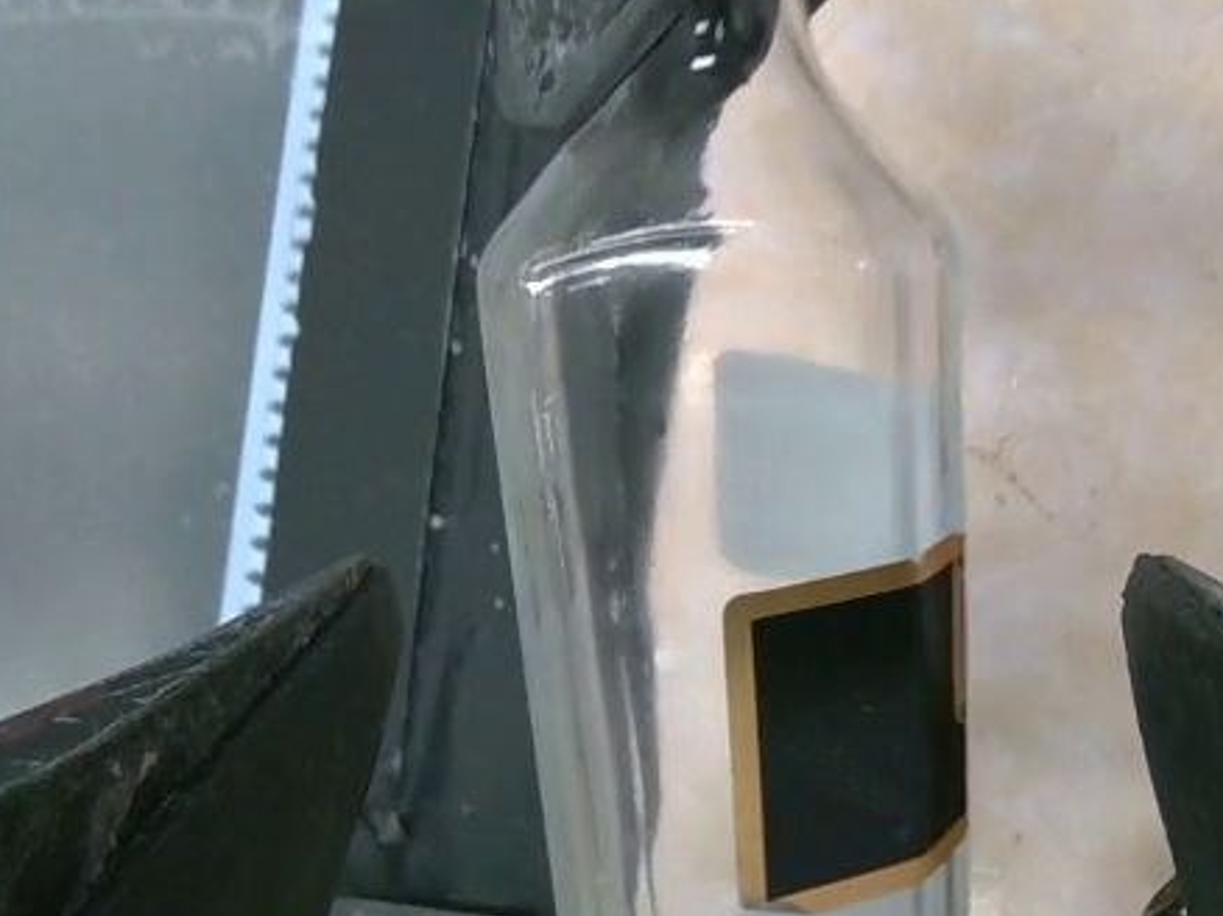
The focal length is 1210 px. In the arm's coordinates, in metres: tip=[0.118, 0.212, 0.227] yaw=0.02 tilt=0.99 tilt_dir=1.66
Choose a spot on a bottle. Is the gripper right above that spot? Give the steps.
Bottle: pixel (716, 263)
Where the gripper would land: (762, 585)
Offset right in the image ≈ -0.005 m
Offset up in the image ≈ 0.039 m
Image right, in the arm's axes = (cos(yaw), sin(yaw)) = (cos(0.02), sin(0.02)) = (1.000, 0.020)
Image up, in the arm's axes = (-sin(yaw), cos(yaw)) = (-0.020, 1.000)
Move = offset right · image right + offset up · image up = -0.005 · (1.000, 0.020) + 0.039 · (-0.020, 1.000) = (-0.006, 0.039) m
New position = tip + move = (0.118, 0.212) + (-0.006, 0.039) = (0.112, 0.251) m
Length of the move = √((-0.006)² + 0.039²) = 0.039 m
Lined up (within 0.02 m)? 0.039 ≥ 0.02, so no
